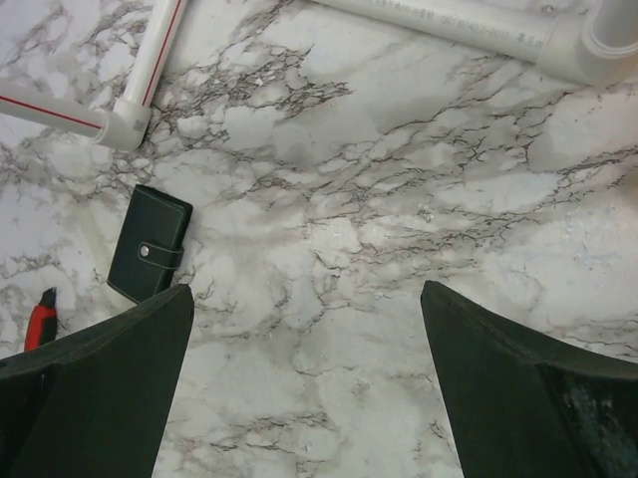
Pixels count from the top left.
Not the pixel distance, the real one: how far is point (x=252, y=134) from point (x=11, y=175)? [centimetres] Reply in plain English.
The distance is about 38.5 cm.
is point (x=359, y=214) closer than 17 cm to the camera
no
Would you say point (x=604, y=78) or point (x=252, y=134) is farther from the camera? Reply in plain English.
I'd go with point (x=252, y=134).
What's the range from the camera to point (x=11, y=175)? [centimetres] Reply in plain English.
About 51.3 cm from the camera.
